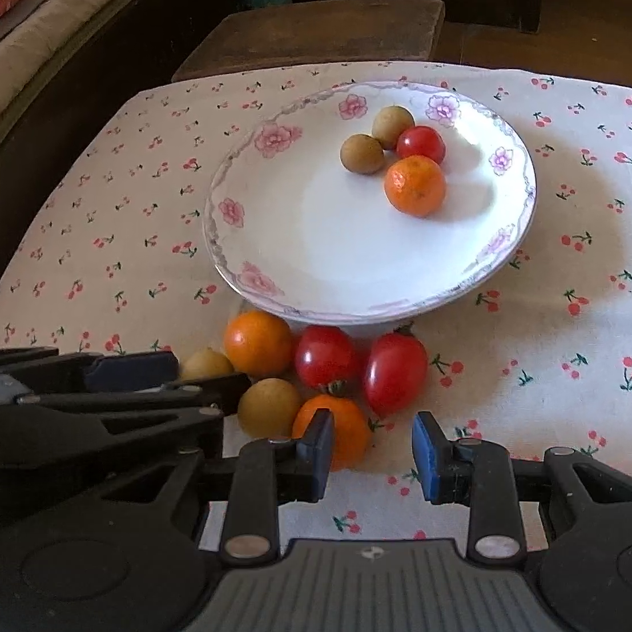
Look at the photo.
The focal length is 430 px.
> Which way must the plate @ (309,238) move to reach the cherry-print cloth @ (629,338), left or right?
right
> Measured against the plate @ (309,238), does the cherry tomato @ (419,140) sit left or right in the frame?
right
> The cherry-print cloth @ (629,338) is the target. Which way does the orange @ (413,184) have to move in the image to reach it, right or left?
right
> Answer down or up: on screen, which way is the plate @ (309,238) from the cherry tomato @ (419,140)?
down
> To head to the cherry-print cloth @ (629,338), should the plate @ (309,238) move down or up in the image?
down
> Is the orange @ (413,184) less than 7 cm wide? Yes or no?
yes
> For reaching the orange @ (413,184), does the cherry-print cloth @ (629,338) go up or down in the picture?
up
